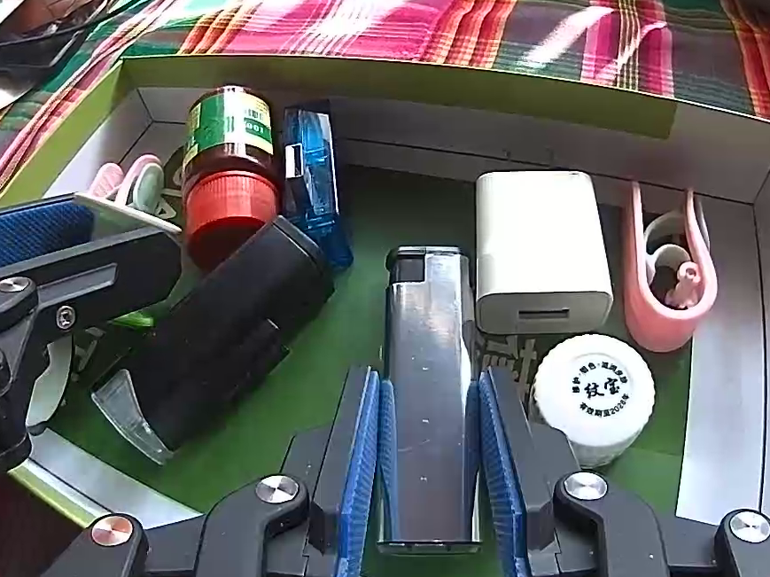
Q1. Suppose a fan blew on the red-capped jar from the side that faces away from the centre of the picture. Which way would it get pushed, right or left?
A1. Right.

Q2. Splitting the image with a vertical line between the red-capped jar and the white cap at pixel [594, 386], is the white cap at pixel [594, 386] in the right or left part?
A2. Right.

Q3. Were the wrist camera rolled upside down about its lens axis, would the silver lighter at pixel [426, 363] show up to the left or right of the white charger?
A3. Right.

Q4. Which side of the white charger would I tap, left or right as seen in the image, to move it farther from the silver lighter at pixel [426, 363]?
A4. Left.

